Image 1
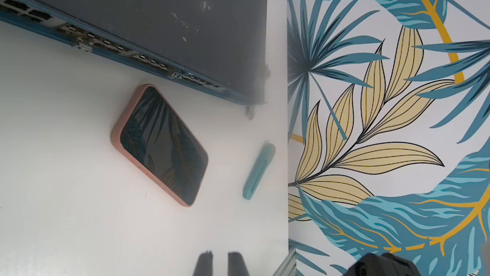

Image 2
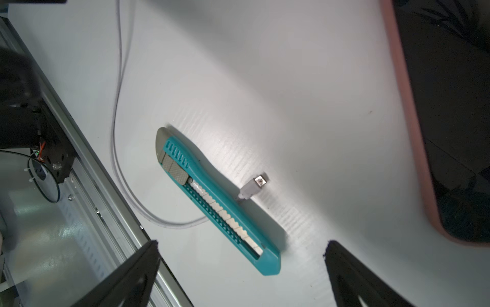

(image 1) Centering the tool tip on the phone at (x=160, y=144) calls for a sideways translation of 6.4 centimetres to the left.
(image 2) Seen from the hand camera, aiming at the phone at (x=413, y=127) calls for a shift up.
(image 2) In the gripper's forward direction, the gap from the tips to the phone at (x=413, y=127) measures 2.9 centimetres.
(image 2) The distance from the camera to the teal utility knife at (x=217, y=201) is 14.9 centimetres.
